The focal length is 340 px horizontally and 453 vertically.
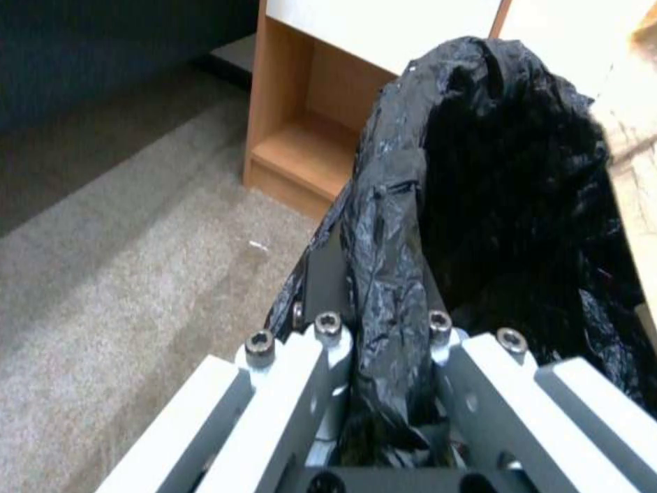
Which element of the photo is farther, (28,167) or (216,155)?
(216,155)

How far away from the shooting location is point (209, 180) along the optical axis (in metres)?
0.741

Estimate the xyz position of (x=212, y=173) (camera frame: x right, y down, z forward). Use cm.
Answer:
(-26.0, -12.3, 76.3)

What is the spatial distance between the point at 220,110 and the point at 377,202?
37.43 inches

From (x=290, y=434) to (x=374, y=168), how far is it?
0.236ft

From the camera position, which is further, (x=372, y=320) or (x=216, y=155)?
(x=216, y=155)

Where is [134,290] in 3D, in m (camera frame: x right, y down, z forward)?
(-0.299, 0.051, 0.523)

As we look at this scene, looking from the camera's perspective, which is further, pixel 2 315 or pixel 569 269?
pixel 2 315

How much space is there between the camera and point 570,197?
203 millimetres

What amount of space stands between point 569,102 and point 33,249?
680 mm

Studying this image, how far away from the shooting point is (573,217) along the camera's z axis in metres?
0.208

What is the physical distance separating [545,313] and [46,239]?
674mm

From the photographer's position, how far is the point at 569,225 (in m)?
0.210

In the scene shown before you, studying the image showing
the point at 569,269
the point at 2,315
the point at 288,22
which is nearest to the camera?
the point at 569,269

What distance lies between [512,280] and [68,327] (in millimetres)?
535

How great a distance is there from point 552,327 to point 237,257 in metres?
0.508

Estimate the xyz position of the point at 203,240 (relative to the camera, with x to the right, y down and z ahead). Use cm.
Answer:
(-22.9, -0.9, 62.5)

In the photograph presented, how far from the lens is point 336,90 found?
0.921 meters

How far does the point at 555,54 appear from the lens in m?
0.503

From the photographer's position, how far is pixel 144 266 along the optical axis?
556mm

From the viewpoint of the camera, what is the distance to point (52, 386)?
410mm

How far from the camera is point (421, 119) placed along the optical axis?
131 millimetres

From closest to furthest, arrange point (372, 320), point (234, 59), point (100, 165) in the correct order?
point (372, 320)
point (100, 165)
point (234, 59)
